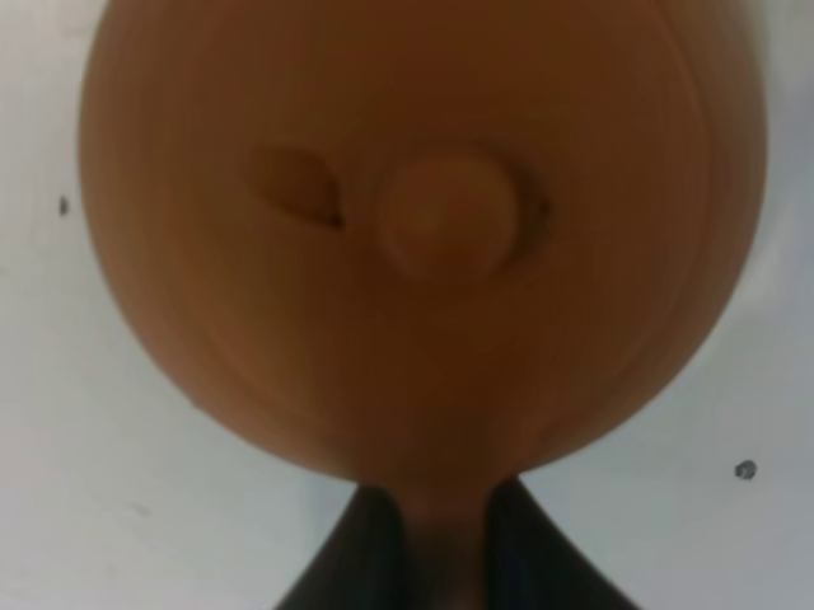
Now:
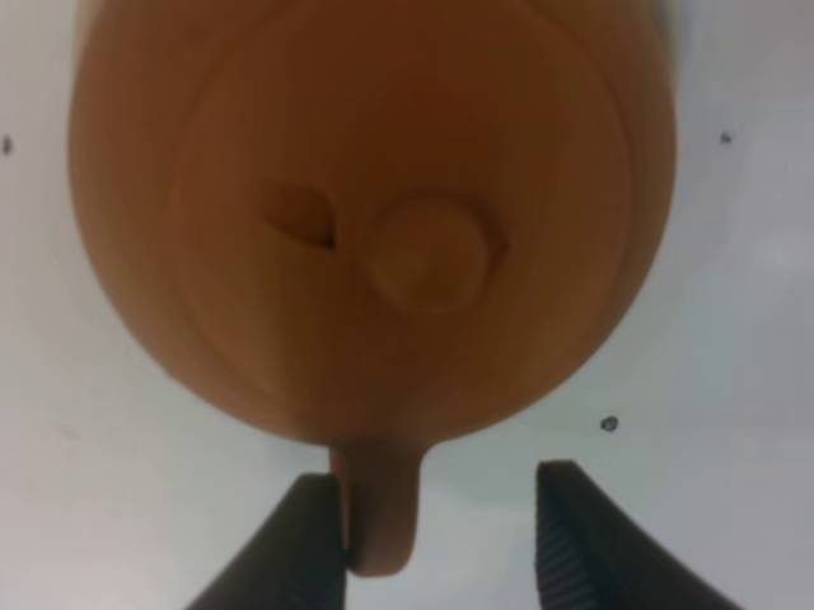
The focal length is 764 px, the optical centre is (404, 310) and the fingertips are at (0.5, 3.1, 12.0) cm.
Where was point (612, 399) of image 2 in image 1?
[746, 442]
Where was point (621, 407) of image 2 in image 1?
[759, 450]
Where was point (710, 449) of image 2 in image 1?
out of view
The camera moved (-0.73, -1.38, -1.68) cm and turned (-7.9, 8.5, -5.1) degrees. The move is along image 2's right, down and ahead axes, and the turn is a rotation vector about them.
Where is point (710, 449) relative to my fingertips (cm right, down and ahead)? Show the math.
In image 1: out of view, so can't triangulate
Depth by eye ≈ 20.7 cm
Right of the camera = (x − centre x) × depth ÷ focal length = (710 − 404) × 20.7 ÷ 764 = 8.3 cm
Down from the camera = (y − centre y) × depth ÷ focal length = (449 − 310) × 20.7 ÷ 764 = 3.8 cm
Offset = (right, down, depth) − fingertips = (8.3, 3.8, 20.7) − (0.5, 3.1, 12.0) = (7.8, 0.7, 8.7) cm
Between the fingers? no
